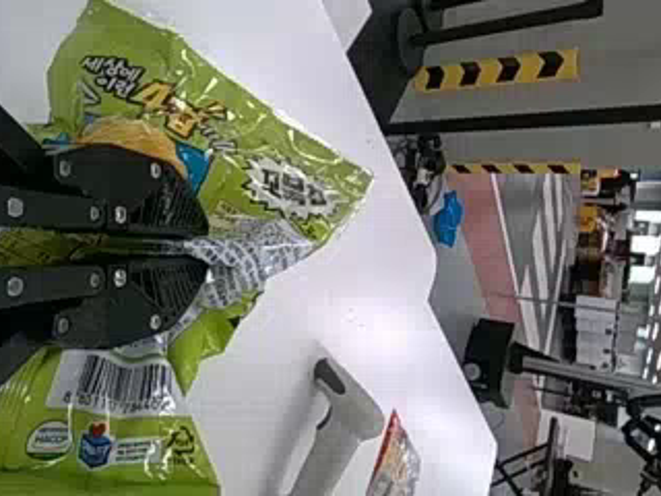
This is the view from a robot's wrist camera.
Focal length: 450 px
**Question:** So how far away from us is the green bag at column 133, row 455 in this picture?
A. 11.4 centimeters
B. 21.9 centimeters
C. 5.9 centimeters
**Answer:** B

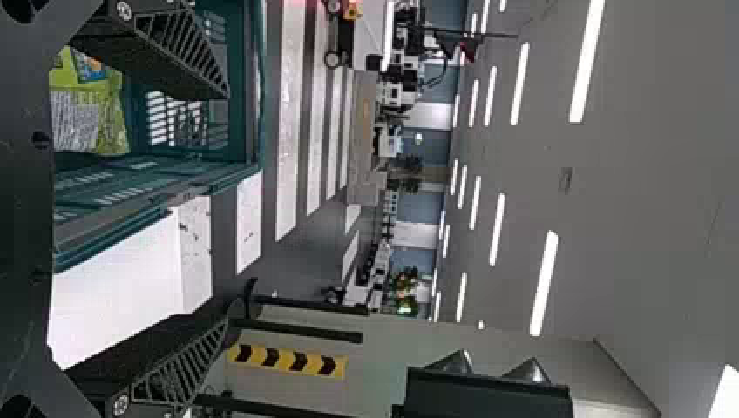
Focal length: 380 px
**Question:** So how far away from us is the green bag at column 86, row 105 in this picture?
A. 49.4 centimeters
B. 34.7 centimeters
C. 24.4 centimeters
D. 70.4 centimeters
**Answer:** B

